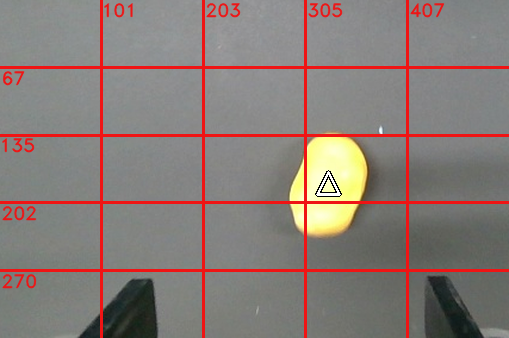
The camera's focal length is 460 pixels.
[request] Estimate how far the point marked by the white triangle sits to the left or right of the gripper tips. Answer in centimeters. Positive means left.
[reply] -1.6
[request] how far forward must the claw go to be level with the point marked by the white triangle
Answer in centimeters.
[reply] 23.4
